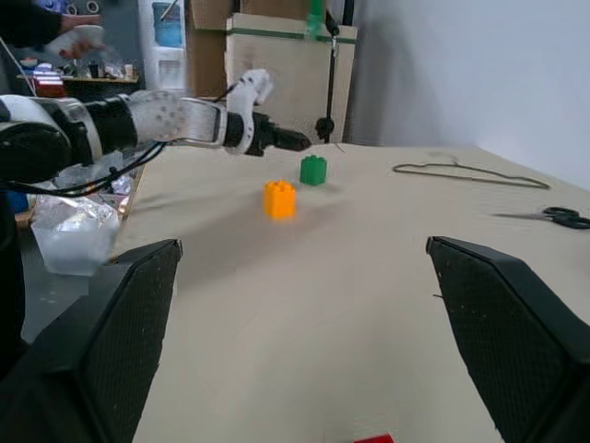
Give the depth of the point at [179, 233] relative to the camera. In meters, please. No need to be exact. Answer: 0.43 m
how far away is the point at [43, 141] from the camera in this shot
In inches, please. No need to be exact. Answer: 13 in
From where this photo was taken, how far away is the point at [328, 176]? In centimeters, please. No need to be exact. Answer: 65 cm
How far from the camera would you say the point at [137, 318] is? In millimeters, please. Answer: 74 mm
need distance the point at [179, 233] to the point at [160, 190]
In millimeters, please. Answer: 135 mm
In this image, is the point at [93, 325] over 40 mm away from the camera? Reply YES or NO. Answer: YES
